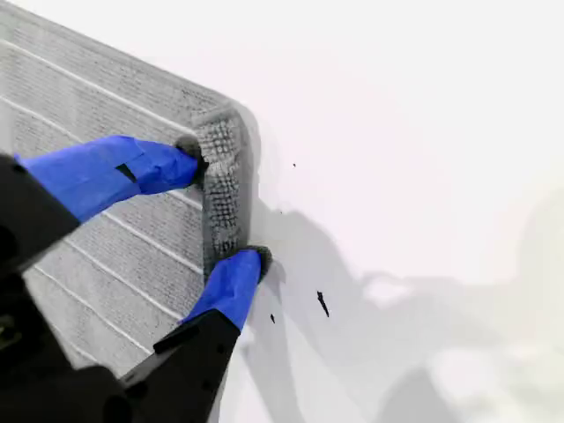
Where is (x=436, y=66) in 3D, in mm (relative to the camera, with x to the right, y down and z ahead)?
(41, -39, 107)

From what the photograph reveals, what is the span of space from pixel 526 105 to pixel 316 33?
62mm

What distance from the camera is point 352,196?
4.93 inches

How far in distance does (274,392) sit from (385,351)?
0.051 meters

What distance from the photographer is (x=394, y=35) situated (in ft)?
0.365

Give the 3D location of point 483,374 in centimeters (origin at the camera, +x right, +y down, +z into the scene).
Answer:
(5.7, 4.7, 11.5)

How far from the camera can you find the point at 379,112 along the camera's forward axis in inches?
4.59

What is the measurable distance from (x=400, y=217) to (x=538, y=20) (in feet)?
0.194

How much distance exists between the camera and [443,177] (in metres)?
0.111

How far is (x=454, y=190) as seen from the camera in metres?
0.111

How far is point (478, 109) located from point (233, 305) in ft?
0.272

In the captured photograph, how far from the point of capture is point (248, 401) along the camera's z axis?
0.526 feet

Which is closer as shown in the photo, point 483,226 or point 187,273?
point 483,226

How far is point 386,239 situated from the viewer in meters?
0.122

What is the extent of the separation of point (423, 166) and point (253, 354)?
96 millimetres

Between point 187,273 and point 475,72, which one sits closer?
point 475,72

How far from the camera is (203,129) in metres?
0.133

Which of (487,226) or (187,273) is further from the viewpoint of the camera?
(187,273)

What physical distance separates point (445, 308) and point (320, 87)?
0.251 ft

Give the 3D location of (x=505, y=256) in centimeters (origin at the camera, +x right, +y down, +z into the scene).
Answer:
(5.9, 1.2, 10.7)

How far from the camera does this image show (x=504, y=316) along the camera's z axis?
0.361 ft
